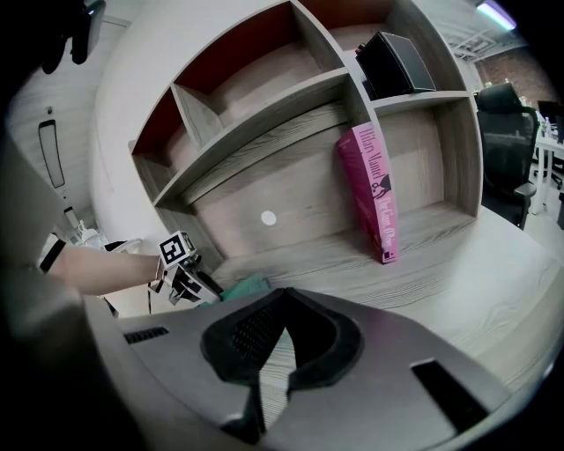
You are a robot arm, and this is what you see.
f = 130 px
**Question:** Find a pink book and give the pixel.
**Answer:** (370, 189)

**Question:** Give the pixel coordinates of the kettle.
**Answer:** No kettle visible.

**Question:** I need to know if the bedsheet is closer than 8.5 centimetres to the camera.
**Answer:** Not in this picture.

